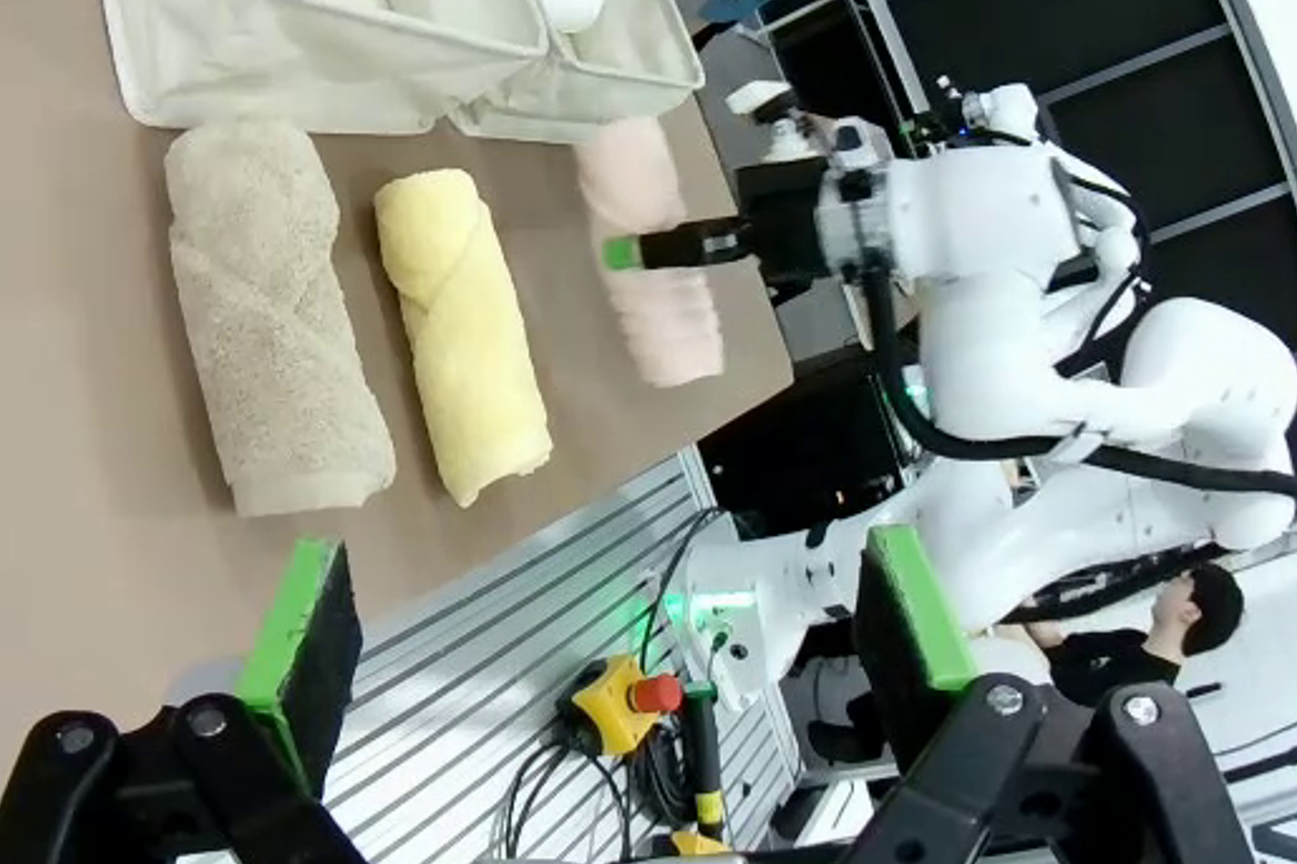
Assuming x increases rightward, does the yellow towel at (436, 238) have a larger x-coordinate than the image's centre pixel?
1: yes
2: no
2
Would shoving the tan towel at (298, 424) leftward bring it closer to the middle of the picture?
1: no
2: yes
1
